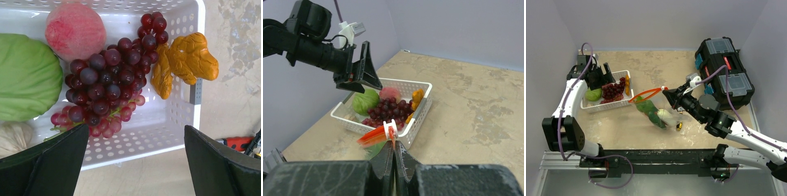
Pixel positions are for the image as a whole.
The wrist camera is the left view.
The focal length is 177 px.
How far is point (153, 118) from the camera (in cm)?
32.9
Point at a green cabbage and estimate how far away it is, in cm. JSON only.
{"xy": [10, 75], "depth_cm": 16.7}
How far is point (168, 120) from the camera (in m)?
0.332
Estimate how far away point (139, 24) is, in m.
0.279
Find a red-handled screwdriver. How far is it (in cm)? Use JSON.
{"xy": [236, 143], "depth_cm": 40.7}
